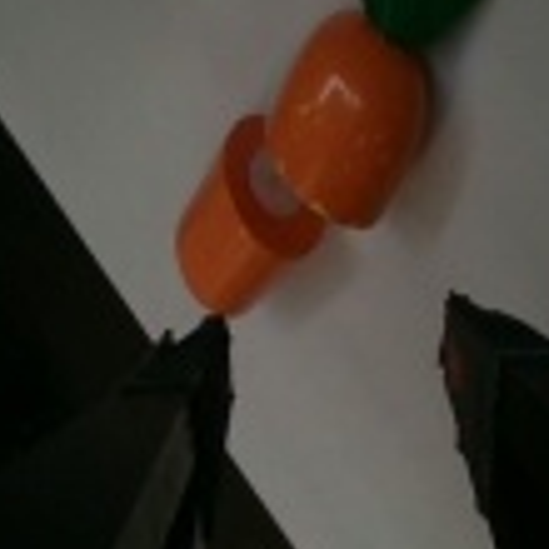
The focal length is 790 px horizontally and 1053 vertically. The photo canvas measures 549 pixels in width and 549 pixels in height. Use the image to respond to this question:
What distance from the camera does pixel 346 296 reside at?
26.4cm

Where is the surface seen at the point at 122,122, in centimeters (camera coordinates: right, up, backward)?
(-6.3, 4.7, -32.6)

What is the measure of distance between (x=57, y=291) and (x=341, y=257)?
7.86 inches

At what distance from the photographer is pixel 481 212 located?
0.220 m

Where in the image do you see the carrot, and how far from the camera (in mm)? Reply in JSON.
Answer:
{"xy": [331, 92], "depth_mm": 205}

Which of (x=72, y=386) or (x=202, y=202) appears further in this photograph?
(x=72, y=386)

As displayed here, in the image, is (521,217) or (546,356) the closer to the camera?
(546,356)

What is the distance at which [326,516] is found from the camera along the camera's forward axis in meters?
0.301

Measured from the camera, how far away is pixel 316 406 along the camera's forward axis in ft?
0.945

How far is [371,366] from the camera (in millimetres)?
264

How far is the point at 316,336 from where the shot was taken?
279 mm

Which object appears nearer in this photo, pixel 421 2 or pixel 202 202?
pixel 421 2

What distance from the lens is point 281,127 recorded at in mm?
217

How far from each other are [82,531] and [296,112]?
0.471 ft

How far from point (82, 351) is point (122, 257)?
7.1cm

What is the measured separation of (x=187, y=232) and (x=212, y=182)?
0.019 m

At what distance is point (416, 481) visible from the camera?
263 mm

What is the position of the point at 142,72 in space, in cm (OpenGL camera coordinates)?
(-5.2, 6.0, -30.8)
